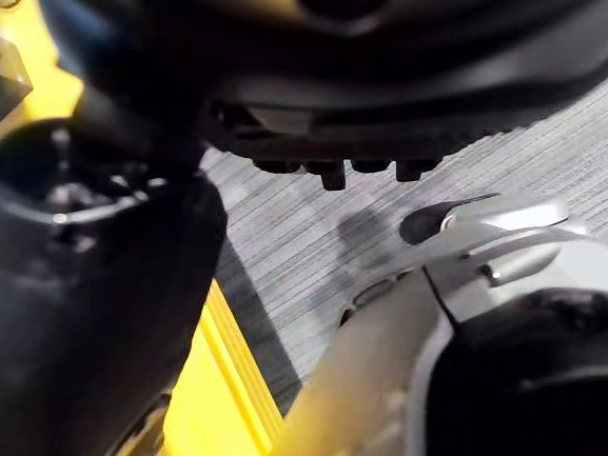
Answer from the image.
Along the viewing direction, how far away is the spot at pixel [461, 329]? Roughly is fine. 10cm
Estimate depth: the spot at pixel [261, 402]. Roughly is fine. 48cm
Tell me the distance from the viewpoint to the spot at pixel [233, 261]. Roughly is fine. 73cm
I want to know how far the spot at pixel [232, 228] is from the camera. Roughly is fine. 73cm
